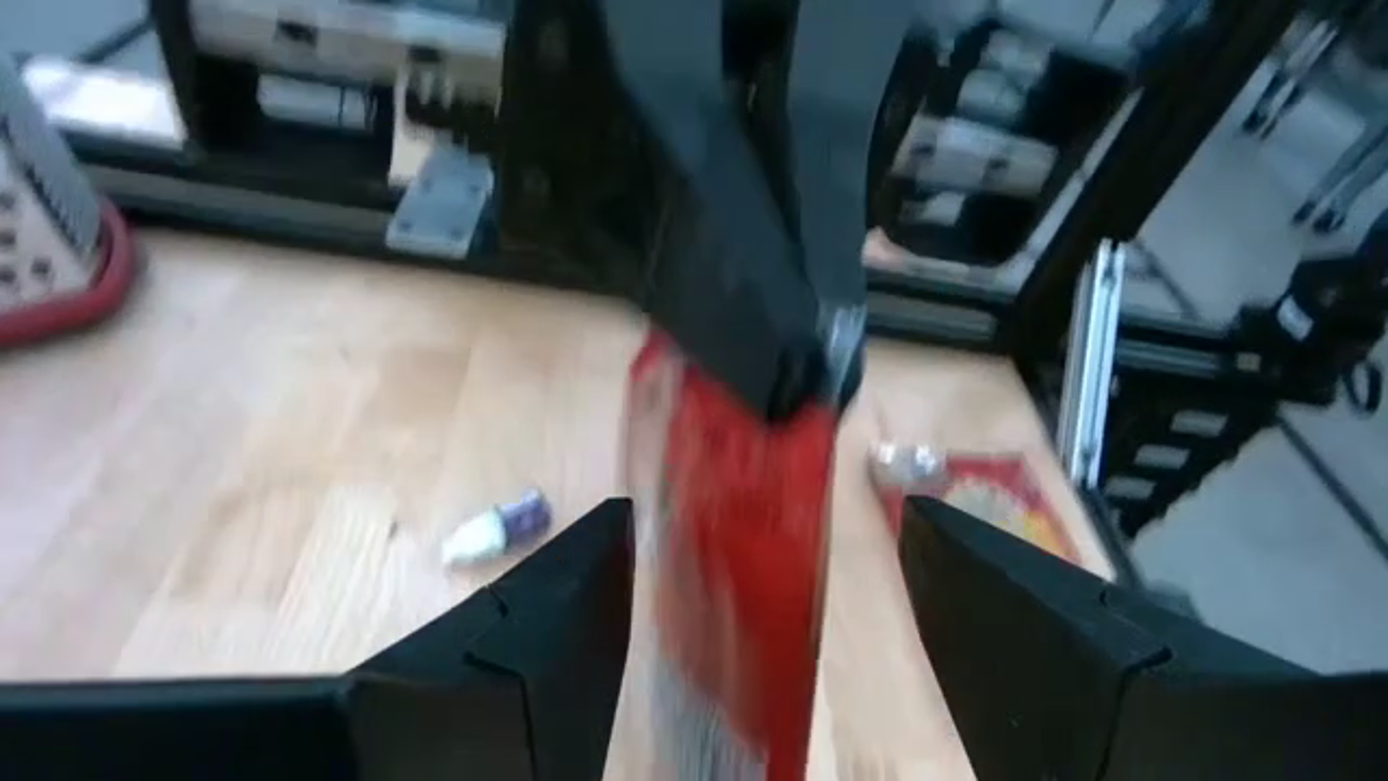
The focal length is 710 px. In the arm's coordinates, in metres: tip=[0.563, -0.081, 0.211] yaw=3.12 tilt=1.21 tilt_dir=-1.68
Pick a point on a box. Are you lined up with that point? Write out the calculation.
Box: at (734, 541)
Going straight down, the gripper lands at: (764, 520)
Gap right in the image ~ -0.009 m
Gap up in the image ~ -0.016 m
Image right, in the arm's axes = (cos(yaw), sin(yaw)) = (cos(3.12), sin(3.12)) = (-1.000, 0.022)
Image up, in the arm's axes = (-sin(yaw), cos(yaw)) = (-0.022, -1.000)
Move = gap right * image right + gap up * image up = -0.009 * (-1.000, 0.022) + (-0.016) * (-0.022, -1.000) = (0.009, 0.016) m
Goal = tip + move = (0.563, -0.081) + (0.009, 0.016) = (0.572, -0.065) m
Length of the move = sqrt(0.009**2 + 0.016**2) = 0.018 m
Lined up (within 0.02 m)? 0.018 < 0.02, so yes
